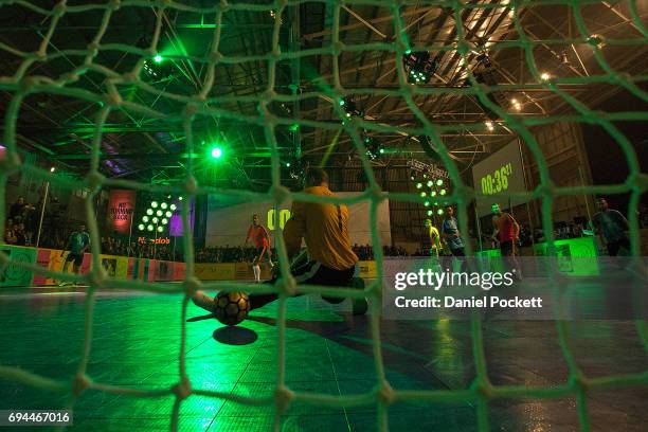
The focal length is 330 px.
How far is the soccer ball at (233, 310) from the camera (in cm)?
264.1
